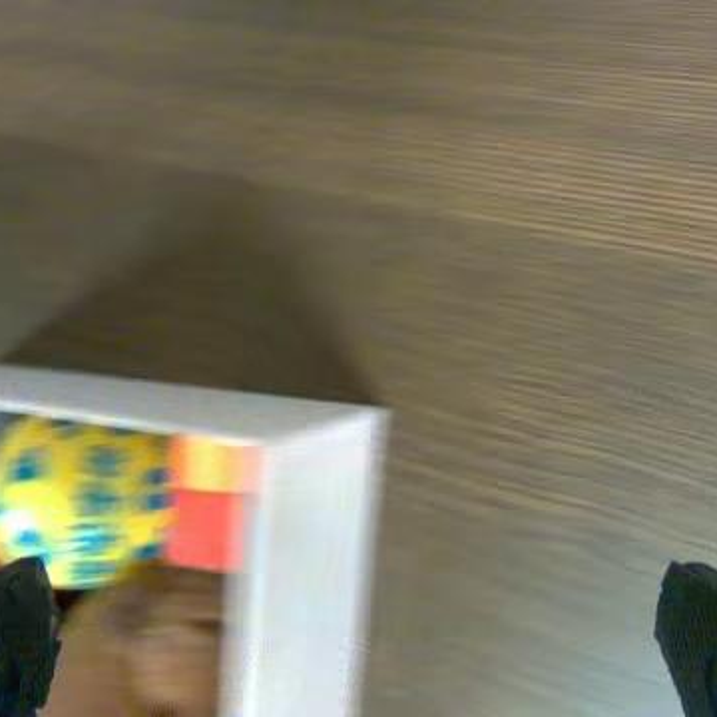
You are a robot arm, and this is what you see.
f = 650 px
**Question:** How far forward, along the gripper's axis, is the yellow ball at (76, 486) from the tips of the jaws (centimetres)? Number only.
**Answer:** 8.5

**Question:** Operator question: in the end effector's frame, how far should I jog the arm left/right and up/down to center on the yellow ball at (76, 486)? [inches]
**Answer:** left 3.4, down 1.7

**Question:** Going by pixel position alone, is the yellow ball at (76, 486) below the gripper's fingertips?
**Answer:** no

